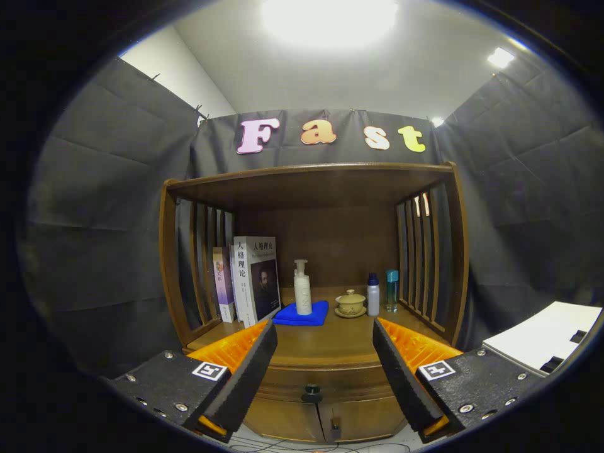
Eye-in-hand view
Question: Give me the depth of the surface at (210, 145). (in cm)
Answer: 118 cm.

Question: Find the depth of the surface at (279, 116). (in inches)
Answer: 51 in.

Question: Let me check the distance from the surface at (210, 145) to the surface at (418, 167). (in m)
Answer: 1.30 m.

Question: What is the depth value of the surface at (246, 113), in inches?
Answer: 51 in.

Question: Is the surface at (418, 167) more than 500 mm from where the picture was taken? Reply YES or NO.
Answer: NO.

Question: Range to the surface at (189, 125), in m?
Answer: 1.13 m.

